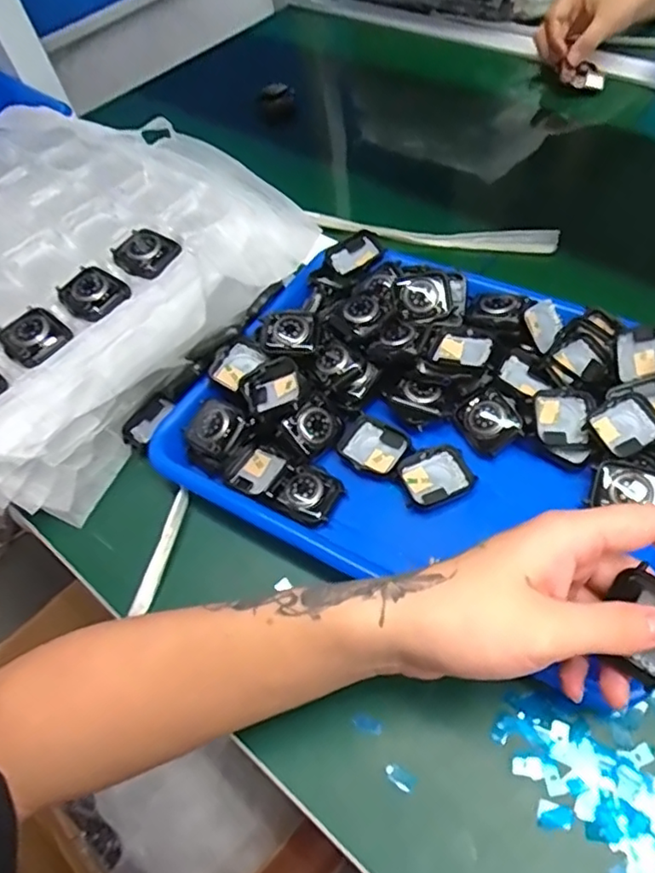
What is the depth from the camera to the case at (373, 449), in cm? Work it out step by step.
Edges: (347, 429), (399, 462)
Physical span parallel to the image plane ≈ 4.2 cm
Span in the image = √((399 − 347)² + (462 − 429)²) = 62 px
Focal length ≈ 600 px
Depth = focal length × physical span / span in the image = 600 × 4.2 / 62 = 40.6 cm
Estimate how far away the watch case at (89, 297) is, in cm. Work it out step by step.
Edges: (70, 313), (114, 276)
Physical span parallel to the image plane ≈ 4.2 cm
Span in the image = √((114 − 70)² + (313 − 276)²) = 57 px
Depth = focal length × physical span / span in the image = 600 × 4.2 / 57 = 44.2 cm
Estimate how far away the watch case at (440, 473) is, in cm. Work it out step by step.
Edges: (404, 490), (464, 460)
Physical span parallel to the image plane ≈ 4.3 cm
Span in the image = √((464 − 404)² + (490 − 460)²) = 67 px
Depth = focal length × physical span / span in the image = 600 × 4.3 / 67 = 38.5 cm
